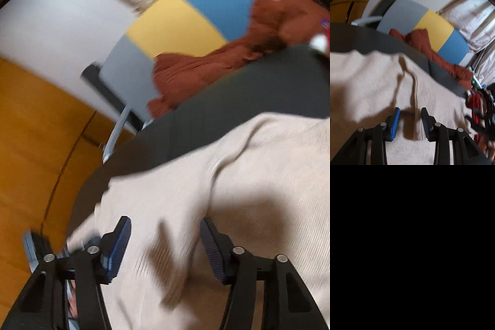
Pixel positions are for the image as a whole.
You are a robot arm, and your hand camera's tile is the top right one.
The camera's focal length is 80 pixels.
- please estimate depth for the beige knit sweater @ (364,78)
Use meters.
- 0.117 meters
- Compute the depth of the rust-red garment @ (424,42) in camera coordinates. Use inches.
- 21.5 inches
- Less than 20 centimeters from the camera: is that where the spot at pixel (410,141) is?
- yes
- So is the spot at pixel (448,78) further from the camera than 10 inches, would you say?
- yes
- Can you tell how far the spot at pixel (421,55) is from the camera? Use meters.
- 0.343 meters
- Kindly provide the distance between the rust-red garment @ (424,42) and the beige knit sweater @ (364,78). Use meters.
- 0.561 meters
